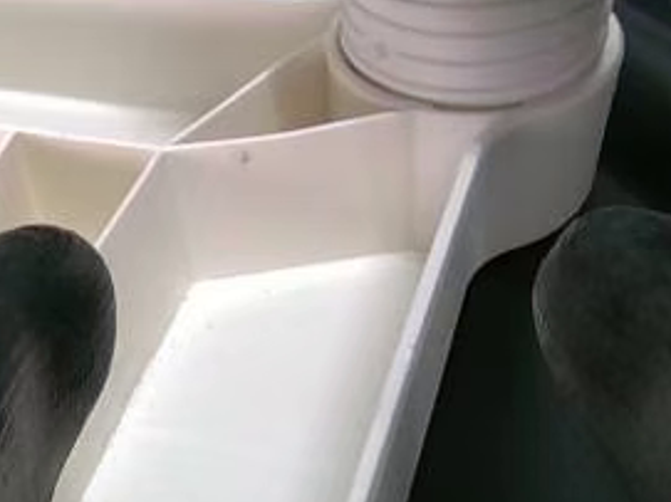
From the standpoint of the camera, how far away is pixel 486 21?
0.569 feet

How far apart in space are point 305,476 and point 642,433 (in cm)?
8.9

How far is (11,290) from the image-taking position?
7.9 cm

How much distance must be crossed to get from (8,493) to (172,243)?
125 mm

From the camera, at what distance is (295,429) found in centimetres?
17.3

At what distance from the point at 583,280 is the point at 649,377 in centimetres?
1.4

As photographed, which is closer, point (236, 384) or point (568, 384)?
point (568, 384)

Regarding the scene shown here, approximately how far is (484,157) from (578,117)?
0.023 m

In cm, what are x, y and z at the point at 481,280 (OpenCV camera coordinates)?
(3.2, 0.6, 22.3)

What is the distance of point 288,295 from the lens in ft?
0.647

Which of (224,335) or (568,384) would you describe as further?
(224,335)

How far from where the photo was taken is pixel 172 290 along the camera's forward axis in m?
0.193

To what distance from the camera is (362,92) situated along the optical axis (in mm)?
194

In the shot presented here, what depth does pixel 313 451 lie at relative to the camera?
0.170 metres

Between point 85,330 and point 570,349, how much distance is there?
0.045m

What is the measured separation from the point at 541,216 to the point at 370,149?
0.134ft

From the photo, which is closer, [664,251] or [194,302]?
[664,251]

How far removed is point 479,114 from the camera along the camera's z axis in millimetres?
186

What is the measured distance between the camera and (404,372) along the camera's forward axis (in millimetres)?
149

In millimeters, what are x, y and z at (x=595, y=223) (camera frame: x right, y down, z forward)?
(24, -3, 97)

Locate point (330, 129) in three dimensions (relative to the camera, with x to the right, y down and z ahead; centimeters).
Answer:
(-0.1, -2.3, 18.7)
